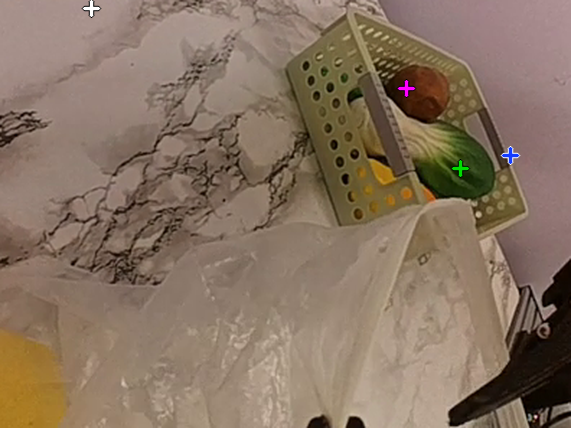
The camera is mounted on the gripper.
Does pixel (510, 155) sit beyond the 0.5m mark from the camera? Yes.
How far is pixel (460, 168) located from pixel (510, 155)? 0.235m.
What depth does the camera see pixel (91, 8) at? 0.277m.
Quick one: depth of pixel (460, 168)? 0.477m.
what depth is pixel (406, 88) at 0.434m.
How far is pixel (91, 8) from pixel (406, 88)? 0.286m.
